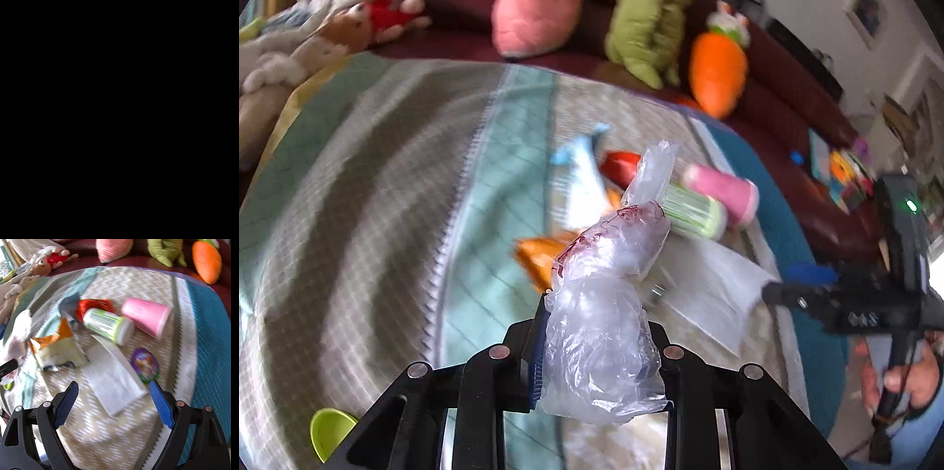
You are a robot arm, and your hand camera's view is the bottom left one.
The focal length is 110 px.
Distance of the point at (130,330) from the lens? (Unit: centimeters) 19.4 cm.
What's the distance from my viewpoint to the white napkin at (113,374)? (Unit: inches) 7.9 in.
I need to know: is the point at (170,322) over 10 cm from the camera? Yes.
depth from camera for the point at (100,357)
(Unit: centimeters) 21.7 cm.
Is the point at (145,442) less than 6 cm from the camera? No.
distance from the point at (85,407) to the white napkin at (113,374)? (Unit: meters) 0.085 m.
